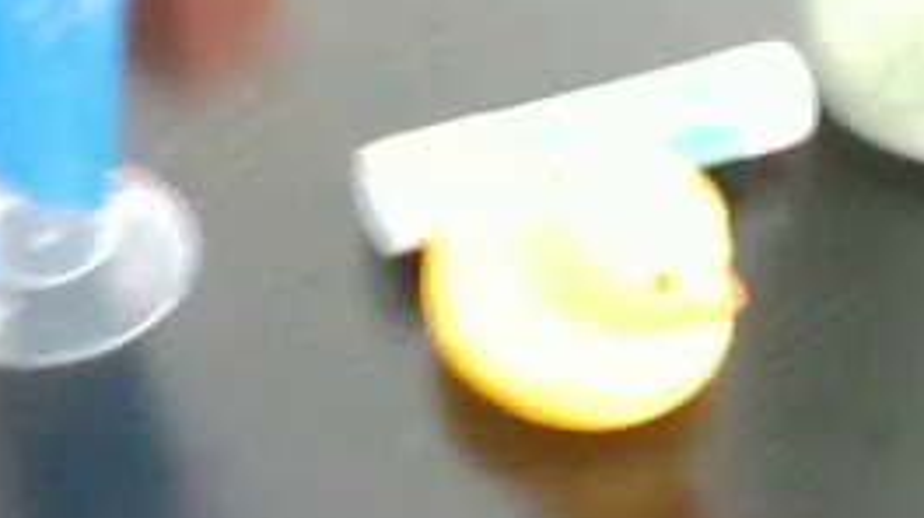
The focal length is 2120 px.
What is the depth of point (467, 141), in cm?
36.0
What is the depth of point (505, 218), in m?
0.340
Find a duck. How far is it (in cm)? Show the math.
Location: (582, 292)
Endpoints: (563, 163), (601, 427)
Size in the image = sqrt((601 - 563)^2 + (427 - 163)^2) = 267 px
Actual size: about 4.2 cm
Distance from the camera = focal length * actual size / size in the image = 2120 * 4.2 / 267 = 33.3 cm
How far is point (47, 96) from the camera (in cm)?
31.7
